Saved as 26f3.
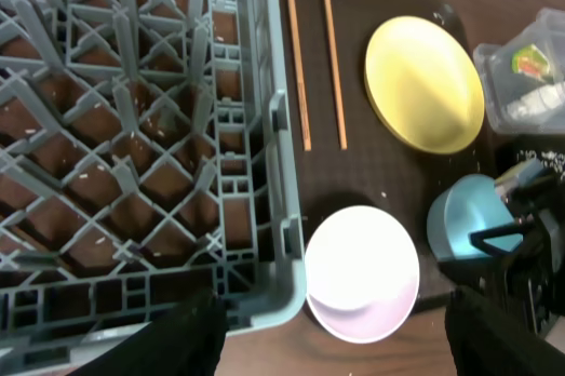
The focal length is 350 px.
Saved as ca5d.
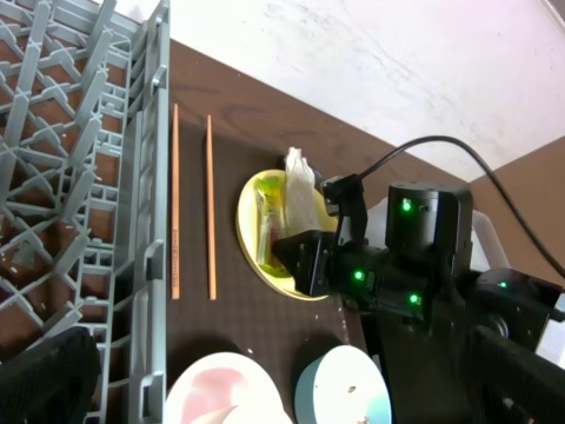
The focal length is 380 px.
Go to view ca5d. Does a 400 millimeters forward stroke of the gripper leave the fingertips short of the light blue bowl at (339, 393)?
no
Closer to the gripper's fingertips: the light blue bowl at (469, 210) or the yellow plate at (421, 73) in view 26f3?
light blue bowl
